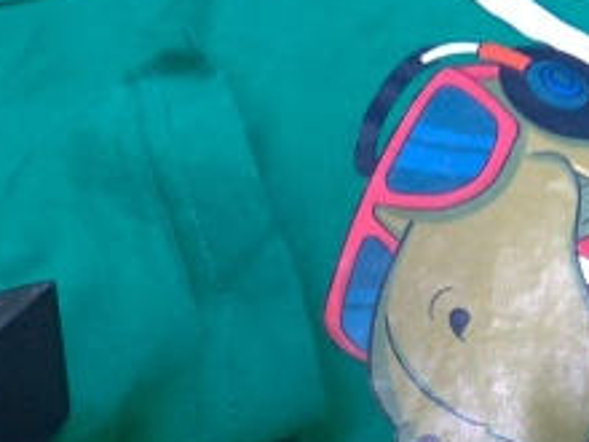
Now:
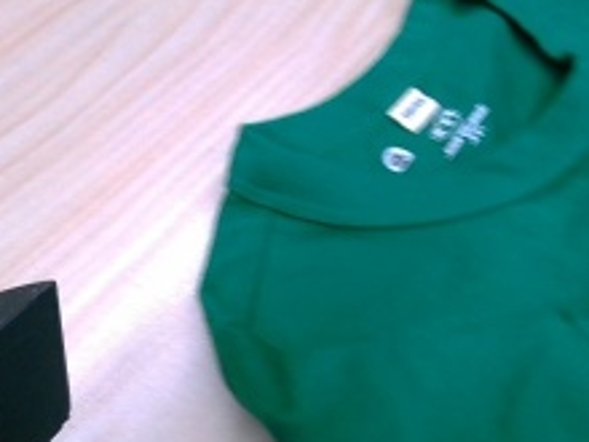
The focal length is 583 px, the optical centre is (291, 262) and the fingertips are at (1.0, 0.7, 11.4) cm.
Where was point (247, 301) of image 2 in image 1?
out of view
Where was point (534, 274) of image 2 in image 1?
[111, 44]
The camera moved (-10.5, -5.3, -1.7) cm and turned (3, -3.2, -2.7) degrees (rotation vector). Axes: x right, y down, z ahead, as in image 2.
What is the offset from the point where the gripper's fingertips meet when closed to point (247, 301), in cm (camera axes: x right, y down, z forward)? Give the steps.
Match in image 1: out of view, so can't triangulate
Estimated depth ≈ 16.5 cm
Right of the camera = (x - centre x) * depth / focal length = (247 - 291) * 16.5 / 583 = -1.2 cm
Down from the camera = (y - centre y) * depth / focal length = (301 - 262) * 16.5 / 583 = 1.1 cm
From the fingertips = (right, down, depth) - fingertips = (-1.2, 1.1, 16.5) - (1.0, 0.7, 11.4) = (-2.2, 0.4, 5.1) cm
Would the fingertips close on that exact spot? no
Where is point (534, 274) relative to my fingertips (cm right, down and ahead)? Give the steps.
Match in image 1: (111, 44)
Lens distortion: small
Corrected for the turn = (111, 44) rotated by (-3, 3.2, 2.7) degrees = (158, 74)
Disparity in x = 158 - 534 = -376 px
Pixels from centre = 158 - 291 = -133 px
Depth = (focal length * move right - pixels from centre * move ahead) / disparity = (583 * (-10.5) - (-133) * (-1.7)) / (-376) = (-6121.5 - 226.1) / (-376) = -6347.6 / (-376) = 16.9 cm
Right of the camera = (x - centre x) * depth / focal length = (534 - 291) * 16.9 / 583 = 7.0 cm
Down from the camera = (y - centre y) * depth / focal length = (274 - 262) * 16.9 / 583 = 0.3 cm
From the fingertips = (right, down, depth) - fingertips = (7.0, 0.3, 16.9) - (1.0, 0.7, 11.4) = (6.0, -0.4, 5.5) cm
Would the fingertips close on that exact spot? no
